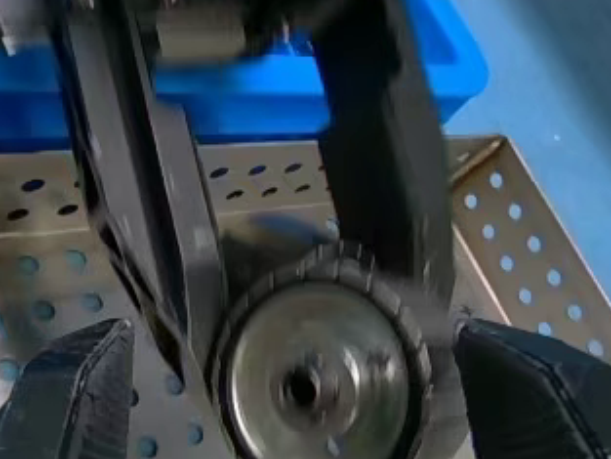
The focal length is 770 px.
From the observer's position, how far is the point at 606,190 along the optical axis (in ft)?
1.312

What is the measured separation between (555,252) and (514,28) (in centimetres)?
18.9

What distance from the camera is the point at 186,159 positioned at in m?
0.132

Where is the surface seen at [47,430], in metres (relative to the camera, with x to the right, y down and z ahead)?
(-0.025, 0.019, 0.071)

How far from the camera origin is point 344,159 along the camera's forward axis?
16.1 centimetres

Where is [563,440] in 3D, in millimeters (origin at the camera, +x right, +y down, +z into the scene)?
(25, 21, 77)

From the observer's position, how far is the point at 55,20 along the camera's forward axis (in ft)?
0.457

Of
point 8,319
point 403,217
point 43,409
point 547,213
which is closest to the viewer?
point 43,409

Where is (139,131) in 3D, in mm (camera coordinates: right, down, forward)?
(-29, -17, 133)

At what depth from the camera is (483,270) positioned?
1.004 feet

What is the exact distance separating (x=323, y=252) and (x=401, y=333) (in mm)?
18

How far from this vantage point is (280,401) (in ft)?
0.400

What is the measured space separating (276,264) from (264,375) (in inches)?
0.73

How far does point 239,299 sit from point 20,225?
102mm

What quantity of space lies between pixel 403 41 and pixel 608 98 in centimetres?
34.4

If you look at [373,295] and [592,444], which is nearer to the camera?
[592,444]

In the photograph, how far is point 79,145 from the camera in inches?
5.29

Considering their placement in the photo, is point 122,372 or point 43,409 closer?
point 43,409

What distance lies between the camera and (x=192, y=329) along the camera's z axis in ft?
0.413

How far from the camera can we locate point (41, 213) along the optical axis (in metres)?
0.203

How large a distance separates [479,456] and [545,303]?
0.208 metres

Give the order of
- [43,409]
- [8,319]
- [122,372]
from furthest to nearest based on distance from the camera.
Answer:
[8,319], [122,372], [43,409]

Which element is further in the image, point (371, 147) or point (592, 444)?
point (371, 147)
